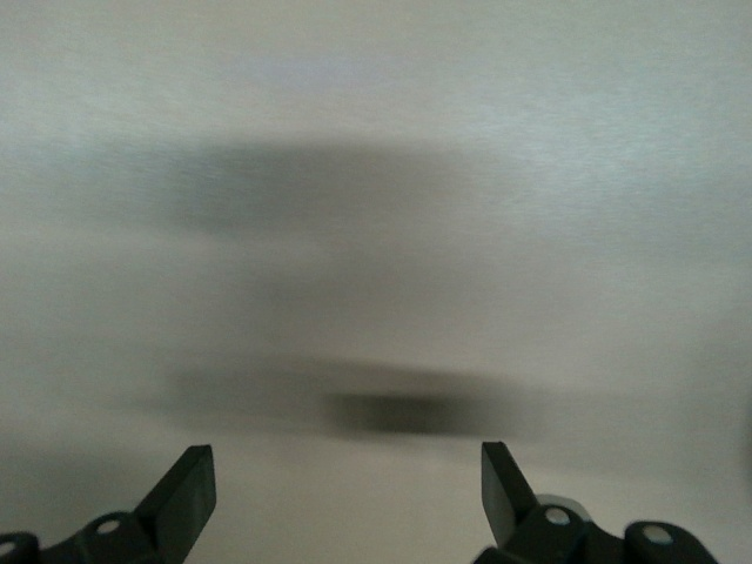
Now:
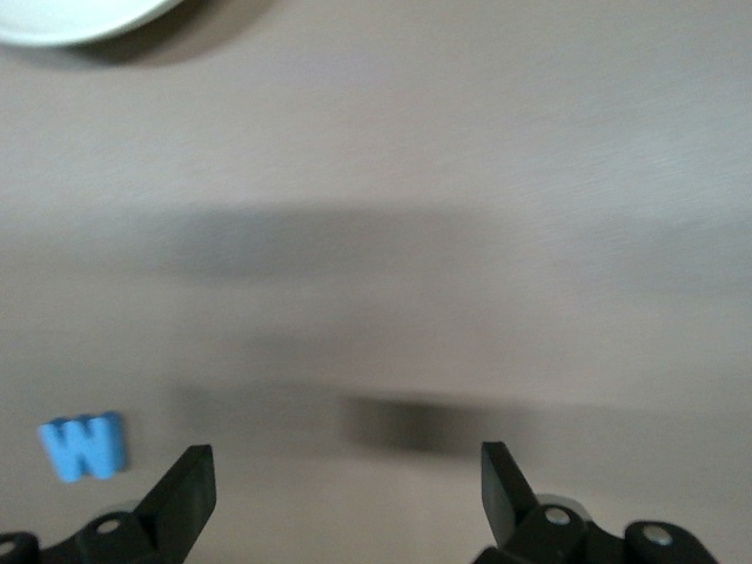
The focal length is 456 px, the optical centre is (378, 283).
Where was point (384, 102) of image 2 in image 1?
out of view
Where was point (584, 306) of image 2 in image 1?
[157, 293]
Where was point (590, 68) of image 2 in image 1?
[131, 65]
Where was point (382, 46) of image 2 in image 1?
out of view
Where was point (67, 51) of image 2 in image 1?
out of view
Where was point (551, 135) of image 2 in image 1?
[106, 130]
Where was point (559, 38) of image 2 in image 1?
[100, 32]
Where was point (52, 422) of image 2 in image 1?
out of view
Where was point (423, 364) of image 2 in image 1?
[30, 343]
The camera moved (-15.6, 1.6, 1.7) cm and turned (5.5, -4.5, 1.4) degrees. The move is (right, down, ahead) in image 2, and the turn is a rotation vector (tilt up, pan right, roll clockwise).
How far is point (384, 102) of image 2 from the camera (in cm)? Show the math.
Match in image 1: out of view, so can't triangulate
Depth ~ 17.7 cm
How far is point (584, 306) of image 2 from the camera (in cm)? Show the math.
Match in image 1: (157, 293)
Lens distortion: small
With the camera's turn undone = (157, 293) rotated by (-5.5, 4.5, -1.4) degrees = (199, 341)
Parallax in x = 199 - 584 = -385 px
Pixels from centre = 199 - 378 = -179 px
Depth = (focal length * move right - pixels from centre * move ahead) / parallax = (456 * (-15.6) - (-179) * 1.7) / (-385) = (-7113.6 - (-304.3)) / (-385) = -6809.3 / (-385) = 17.7 cm
